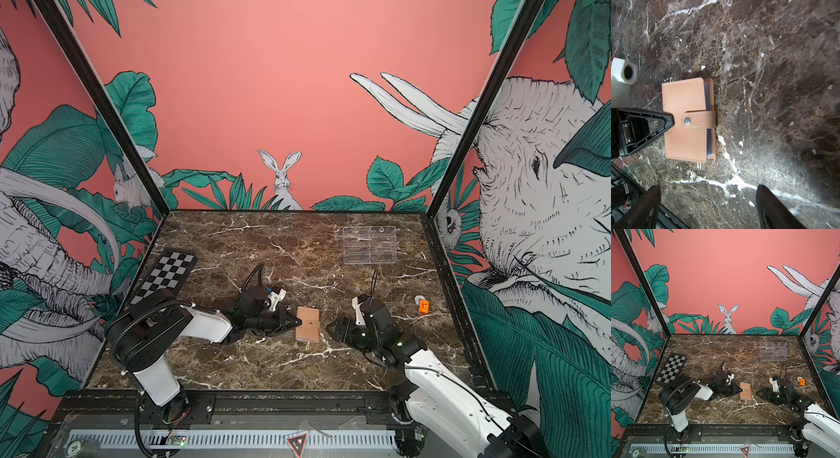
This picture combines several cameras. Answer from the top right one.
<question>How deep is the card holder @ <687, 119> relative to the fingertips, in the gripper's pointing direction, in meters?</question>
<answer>approximately 0.095 meters</answer>
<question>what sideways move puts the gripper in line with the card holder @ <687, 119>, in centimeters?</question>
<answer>left by 2.8 centimeters</answer>
